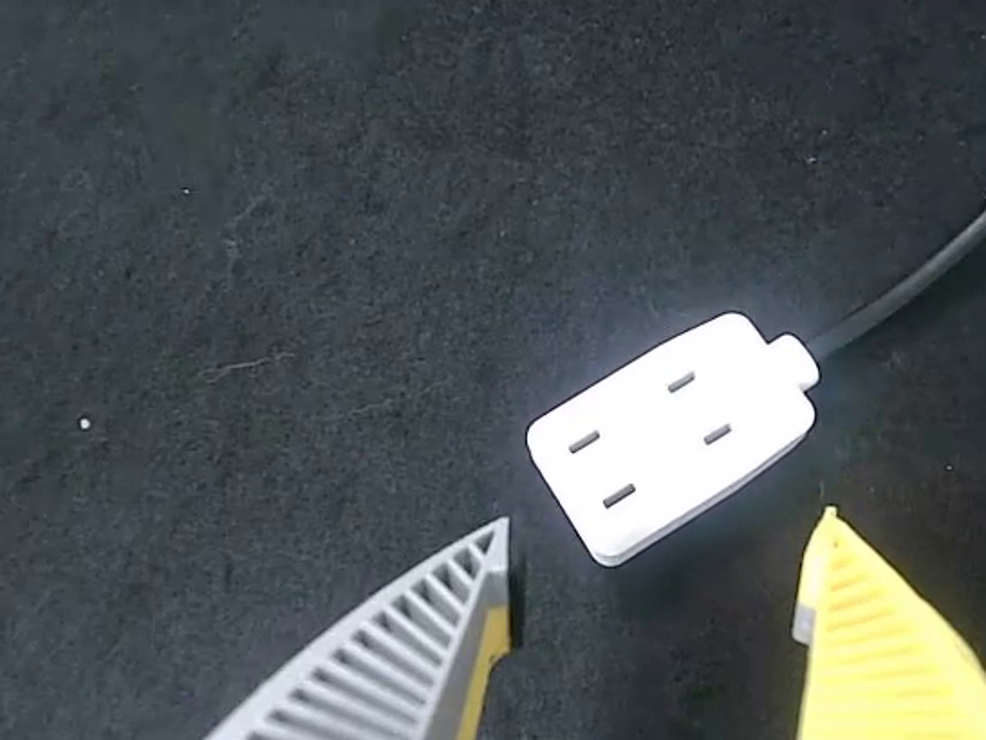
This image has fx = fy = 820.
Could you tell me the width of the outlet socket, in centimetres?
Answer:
3.0 cm.
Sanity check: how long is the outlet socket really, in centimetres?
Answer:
5.5 cm.
